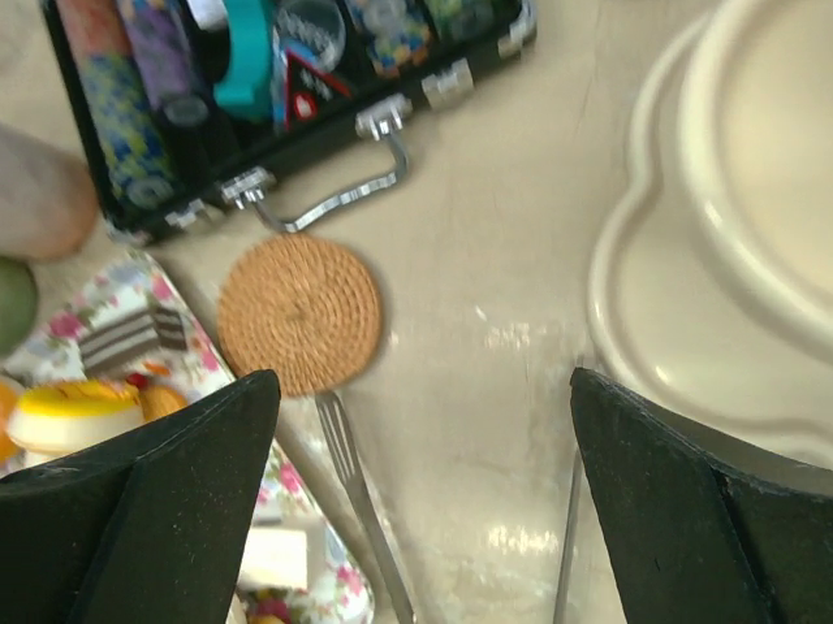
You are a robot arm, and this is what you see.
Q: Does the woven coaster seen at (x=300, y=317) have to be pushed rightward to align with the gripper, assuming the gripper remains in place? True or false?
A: true
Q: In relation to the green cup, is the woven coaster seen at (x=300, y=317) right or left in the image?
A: right
